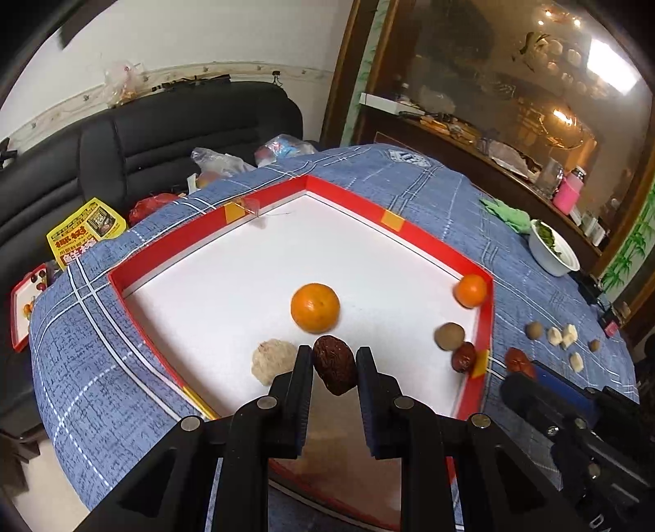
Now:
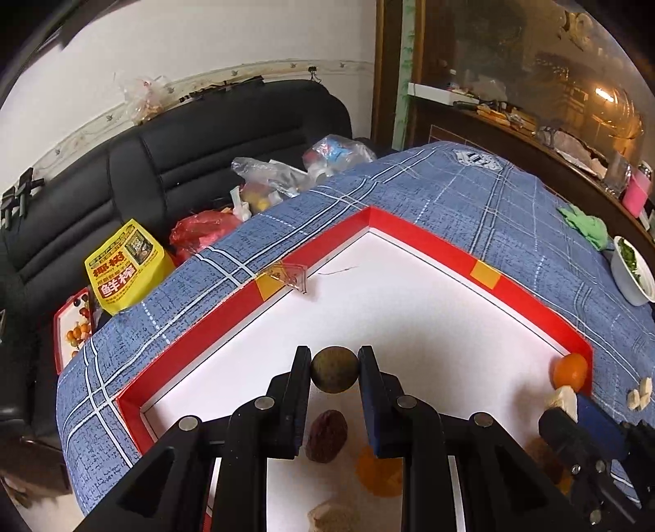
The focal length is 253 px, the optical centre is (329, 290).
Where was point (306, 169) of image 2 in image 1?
[257, 164]
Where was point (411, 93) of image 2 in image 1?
[362, 102]
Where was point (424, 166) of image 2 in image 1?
[359, 158]
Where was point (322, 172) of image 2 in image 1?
hidden
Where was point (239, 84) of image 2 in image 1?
[208, 80]
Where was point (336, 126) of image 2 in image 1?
[289, 127]
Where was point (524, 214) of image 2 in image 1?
[442, 198]
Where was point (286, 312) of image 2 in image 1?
[242, 233]
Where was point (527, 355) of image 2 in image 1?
[430, 277]
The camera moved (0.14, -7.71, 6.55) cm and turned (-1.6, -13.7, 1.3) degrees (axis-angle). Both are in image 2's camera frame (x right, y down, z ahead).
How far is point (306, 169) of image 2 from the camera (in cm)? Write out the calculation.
In image 1: (257, 164)
Lens distortion: too large to triangulate
Depth ≈ 88.8 cm
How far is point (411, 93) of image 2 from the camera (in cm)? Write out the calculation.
In image 1: (362, 102)
Lens distortion: too large to triangulate
Depth ≈ 75.2 cm
